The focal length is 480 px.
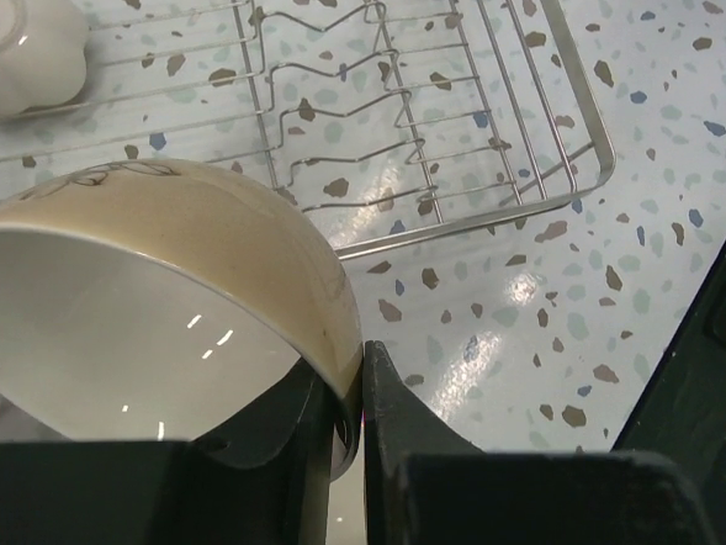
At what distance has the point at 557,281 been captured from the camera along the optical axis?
0.366 m

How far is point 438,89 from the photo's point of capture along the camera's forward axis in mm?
391

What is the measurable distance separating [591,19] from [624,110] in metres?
0.092

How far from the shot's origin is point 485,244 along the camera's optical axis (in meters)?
0.367

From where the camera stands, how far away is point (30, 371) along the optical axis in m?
0.154

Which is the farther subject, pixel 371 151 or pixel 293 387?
pixel 371 151

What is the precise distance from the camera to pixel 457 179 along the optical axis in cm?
37.6

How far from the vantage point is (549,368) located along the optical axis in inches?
13.83

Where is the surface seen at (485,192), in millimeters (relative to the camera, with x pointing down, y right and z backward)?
(-63, 96, -376)

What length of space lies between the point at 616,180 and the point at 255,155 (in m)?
0.293

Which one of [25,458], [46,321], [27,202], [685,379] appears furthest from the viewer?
[685,379]

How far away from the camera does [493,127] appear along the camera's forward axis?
0.388 m

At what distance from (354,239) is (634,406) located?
24.6cm

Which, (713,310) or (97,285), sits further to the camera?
(713,310)

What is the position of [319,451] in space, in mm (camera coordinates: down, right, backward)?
(38, -9, -102)

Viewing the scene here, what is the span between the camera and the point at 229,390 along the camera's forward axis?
0.177 metres

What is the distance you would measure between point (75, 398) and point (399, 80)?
32.8cm
